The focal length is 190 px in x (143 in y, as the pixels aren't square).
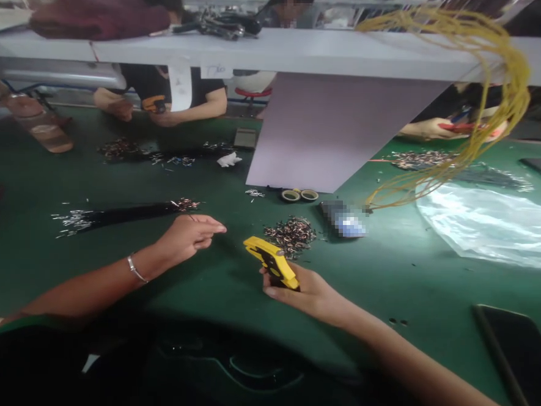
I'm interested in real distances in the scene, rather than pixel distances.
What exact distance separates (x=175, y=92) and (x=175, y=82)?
0.48 inches

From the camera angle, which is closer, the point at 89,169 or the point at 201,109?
the point at 89,169

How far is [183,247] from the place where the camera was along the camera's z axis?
0.267 metres

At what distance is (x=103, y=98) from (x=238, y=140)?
0.589 m

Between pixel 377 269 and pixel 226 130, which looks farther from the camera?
pixel 226 130

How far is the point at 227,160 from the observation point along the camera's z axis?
570 millimetres

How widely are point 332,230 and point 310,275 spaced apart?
0.225 m

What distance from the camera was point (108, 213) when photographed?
1.220 feet

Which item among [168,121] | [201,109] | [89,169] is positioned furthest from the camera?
[201,109]

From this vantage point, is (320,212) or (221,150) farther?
(221,150)

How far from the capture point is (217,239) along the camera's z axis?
0.410 m

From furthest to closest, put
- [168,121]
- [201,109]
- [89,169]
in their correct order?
[201,109], [168,121], [89,169]

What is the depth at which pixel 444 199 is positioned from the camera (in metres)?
0.660

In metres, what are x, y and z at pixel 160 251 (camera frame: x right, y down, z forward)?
(-0.157, 0.093, 0.249)

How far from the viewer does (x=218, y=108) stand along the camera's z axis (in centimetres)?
76.7

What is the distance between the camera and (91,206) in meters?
0.374

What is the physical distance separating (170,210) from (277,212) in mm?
261

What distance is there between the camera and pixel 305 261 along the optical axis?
0.427 m

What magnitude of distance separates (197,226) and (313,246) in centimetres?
27.1

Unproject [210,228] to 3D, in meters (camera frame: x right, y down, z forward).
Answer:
(-0.096, 0.055, 0.297)

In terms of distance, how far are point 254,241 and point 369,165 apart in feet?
1.962

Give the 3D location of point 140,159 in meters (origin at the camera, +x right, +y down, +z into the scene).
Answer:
(-0.391, -0.179, 0.515)

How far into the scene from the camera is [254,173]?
49.9 cm
